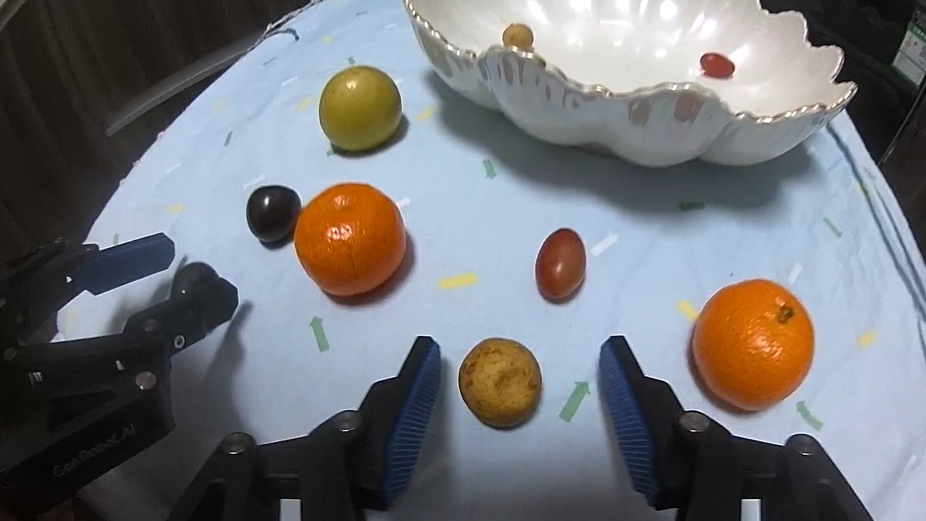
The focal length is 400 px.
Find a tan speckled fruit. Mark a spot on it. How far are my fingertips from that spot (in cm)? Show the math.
Where the fingertips would meet: pixel (522, 347), depth ~ 12.9 cm
Tan speckled fruit: pixel (498, 380), depth ~ 11.1 cm
Ahead = object depth - fingertip depth = 11.1 - 12.9 = -1.8 cm
Right of the fingertips ~ -0.7 cm
Down from the fingertips ~ 0.5 cm
Straight-line distance = sqrt(ahead**2 + right**2 + down**2) = sqrt((-1.8)**2 + (-0.7)**2 + 0.5**2) = 2.0 cm
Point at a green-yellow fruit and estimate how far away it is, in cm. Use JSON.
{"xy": [358, 109], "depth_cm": 18.6}
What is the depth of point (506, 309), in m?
0.149
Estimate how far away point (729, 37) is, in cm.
26.4
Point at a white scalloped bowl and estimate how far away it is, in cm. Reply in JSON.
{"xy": [612, 77], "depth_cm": 24.9}
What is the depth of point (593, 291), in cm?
15.4
